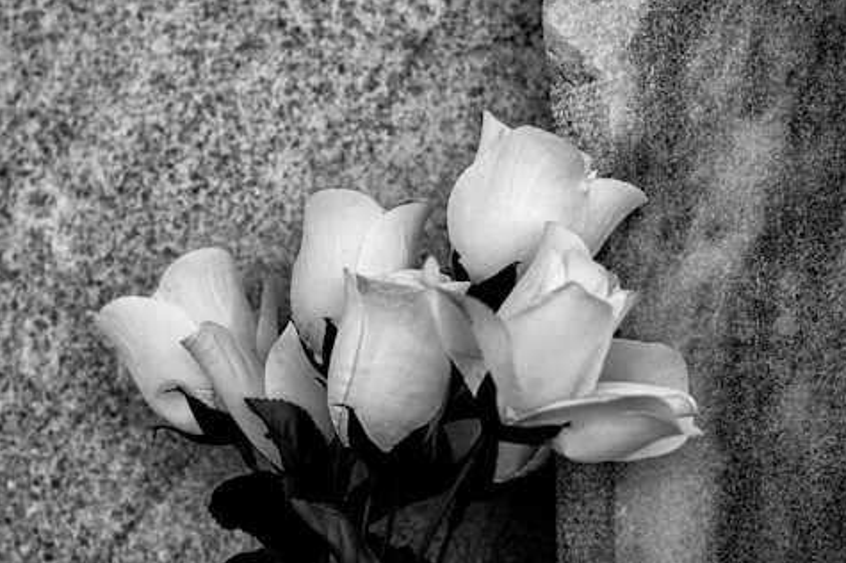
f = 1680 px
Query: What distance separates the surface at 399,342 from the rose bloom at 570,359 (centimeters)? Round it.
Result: 6 cm
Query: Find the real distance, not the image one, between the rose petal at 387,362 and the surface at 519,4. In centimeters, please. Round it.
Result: 22 cm
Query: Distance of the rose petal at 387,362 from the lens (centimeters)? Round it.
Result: 56 cm
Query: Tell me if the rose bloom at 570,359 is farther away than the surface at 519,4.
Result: no
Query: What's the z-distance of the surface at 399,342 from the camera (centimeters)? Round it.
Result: 56 cm
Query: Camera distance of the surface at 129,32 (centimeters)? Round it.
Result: 73 cm
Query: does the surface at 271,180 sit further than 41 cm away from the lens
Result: yes
